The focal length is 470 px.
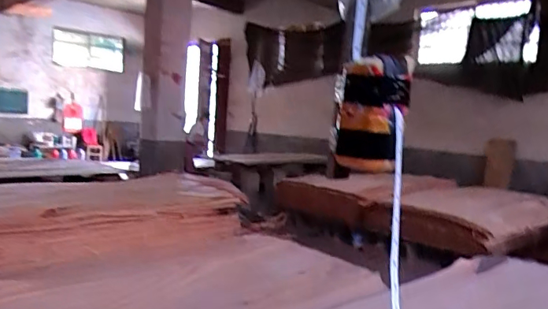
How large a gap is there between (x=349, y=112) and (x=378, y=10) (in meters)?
0.20

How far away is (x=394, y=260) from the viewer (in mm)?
690

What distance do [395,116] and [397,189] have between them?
10.6 cm

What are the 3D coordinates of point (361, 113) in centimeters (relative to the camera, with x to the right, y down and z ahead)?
(12.1, -5.7, 65.3)

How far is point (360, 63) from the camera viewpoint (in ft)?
2.12

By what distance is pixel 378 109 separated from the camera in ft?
2.12

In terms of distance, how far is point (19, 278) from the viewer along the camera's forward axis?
2349 mm

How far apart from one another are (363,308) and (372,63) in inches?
53.68

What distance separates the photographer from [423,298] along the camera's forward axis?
1.83 m

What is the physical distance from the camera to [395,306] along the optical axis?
68.0 cm

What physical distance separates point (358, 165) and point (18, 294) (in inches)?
86.50

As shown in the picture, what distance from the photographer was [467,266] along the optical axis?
2.28 meters

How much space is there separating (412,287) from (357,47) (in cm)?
145.4

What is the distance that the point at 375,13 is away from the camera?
2.403 ft

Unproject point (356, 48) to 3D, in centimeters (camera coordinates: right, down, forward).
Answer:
(14.2, -18.3, 81.0)

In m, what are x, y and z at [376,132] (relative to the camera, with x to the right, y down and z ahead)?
(0.146, -0.031, 0.667)

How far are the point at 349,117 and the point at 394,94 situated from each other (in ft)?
0.24

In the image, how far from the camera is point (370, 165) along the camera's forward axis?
660 mm
